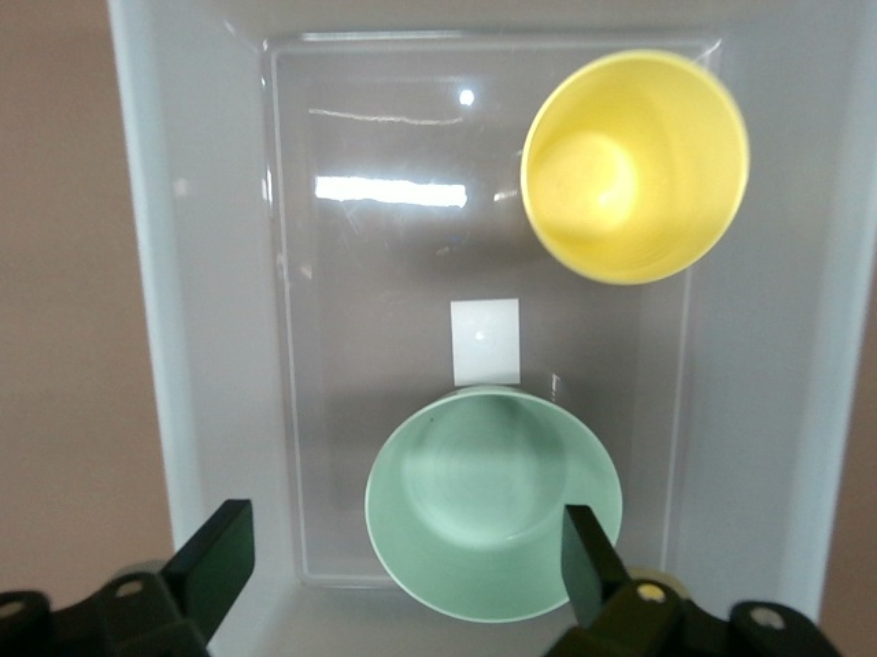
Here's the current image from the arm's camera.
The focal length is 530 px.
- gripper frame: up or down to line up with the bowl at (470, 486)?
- down
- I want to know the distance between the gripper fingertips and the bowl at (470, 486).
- 138 millimetres
